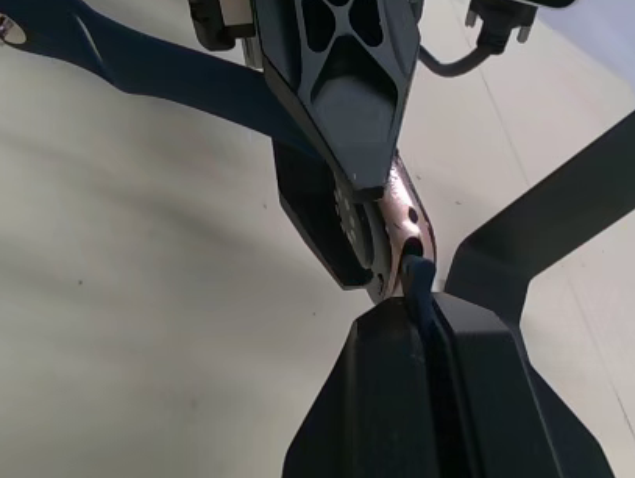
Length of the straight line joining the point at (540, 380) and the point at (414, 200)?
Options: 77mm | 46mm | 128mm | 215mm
46mm
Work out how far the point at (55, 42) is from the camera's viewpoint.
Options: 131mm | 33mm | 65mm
131mm
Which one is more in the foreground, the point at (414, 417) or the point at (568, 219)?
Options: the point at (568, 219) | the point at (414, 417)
the point at (414, 417)
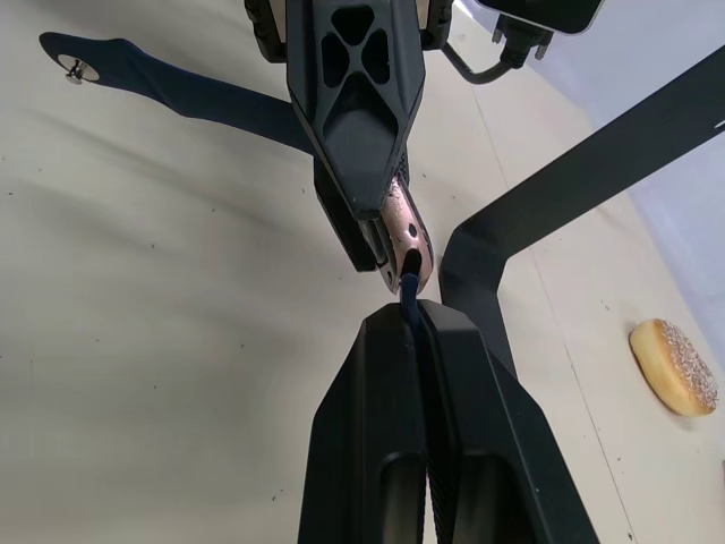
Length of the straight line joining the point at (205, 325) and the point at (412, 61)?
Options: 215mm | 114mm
114mm
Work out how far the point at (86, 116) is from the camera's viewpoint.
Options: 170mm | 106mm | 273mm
170mm
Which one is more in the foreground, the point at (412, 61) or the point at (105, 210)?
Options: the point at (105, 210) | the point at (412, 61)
the point at (412, 61)
